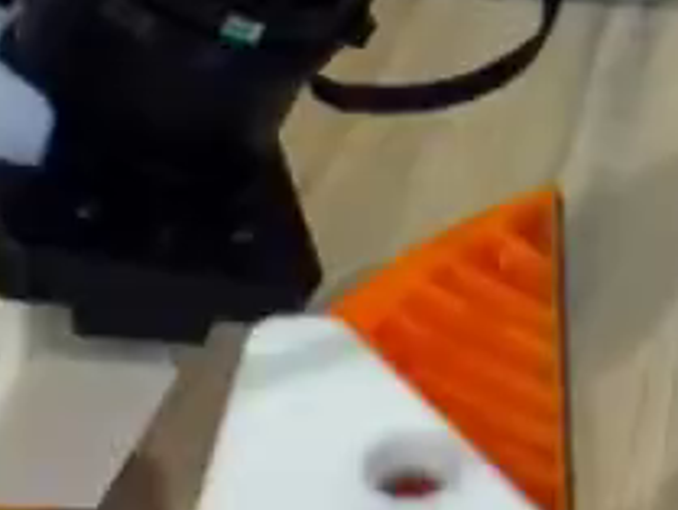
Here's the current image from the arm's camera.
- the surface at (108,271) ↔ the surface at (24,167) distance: 1.0 inches.
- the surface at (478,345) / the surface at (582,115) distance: 14.3 inches.
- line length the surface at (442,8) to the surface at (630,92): 4.3 inches.
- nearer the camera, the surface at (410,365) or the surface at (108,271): The surface at (410,365).
